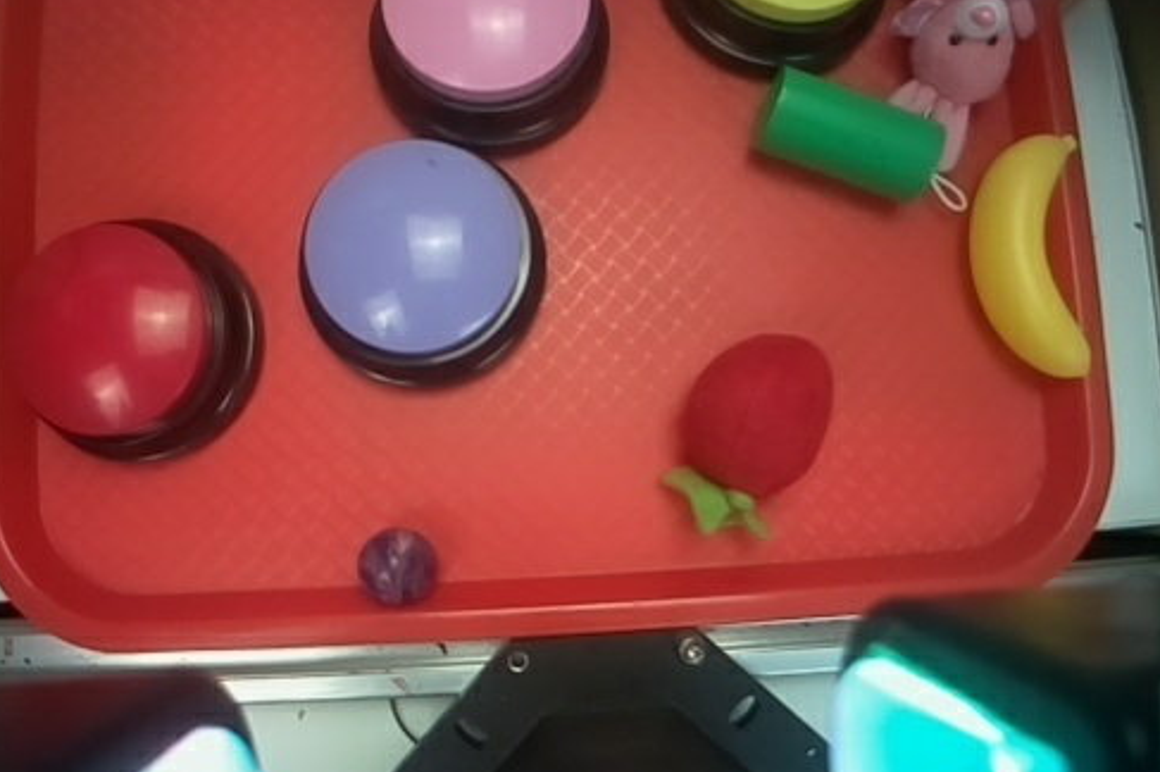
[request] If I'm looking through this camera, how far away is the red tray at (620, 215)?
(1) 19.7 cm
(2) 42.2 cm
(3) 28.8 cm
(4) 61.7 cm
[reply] (3)
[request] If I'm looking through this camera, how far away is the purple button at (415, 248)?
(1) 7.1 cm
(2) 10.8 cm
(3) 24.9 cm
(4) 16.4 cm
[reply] (3)
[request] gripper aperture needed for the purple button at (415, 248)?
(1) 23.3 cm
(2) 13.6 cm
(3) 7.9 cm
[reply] (3)
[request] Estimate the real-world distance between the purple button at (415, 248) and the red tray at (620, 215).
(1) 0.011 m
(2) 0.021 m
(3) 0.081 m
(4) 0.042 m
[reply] (3)
